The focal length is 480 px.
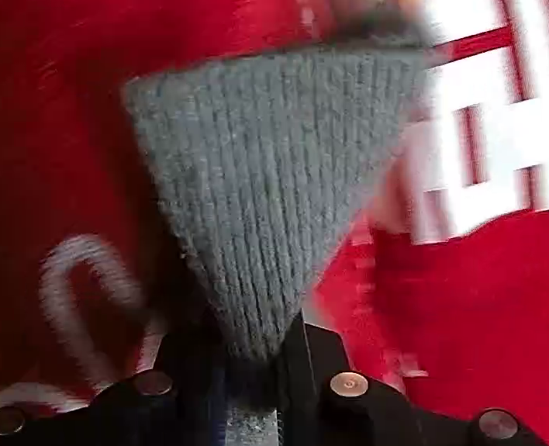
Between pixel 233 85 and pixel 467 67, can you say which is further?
pixel 467 67

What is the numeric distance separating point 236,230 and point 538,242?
472 mm

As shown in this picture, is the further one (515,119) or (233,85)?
(515,119)

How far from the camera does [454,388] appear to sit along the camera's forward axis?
0.53 metres

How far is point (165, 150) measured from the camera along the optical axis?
0.259ft

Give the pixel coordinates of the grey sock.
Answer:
[274, 166]

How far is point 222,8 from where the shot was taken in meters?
0.18

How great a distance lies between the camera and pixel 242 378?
4.01 inches

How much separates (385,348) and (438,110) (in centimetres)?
28.2

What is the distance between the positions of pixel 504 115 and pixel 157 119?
40.7cm

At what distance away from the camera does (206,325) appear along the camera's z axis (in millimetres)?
104

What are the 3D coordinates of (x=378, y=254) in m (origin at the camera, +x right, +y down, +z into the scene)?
(0.114, 0.036, 0.513)

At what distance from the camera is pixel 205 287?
9.2 centimetres

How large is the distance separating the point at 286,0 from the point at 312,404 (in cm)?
23.4

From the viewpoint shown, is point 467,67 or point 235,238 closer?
point 235,238

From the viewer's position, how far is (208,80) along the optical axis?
7.5cm

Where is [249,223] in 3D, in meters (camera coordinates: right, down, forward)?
(-0.005, 0.000, 0.087)

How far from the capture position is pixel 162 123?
77 millimetres
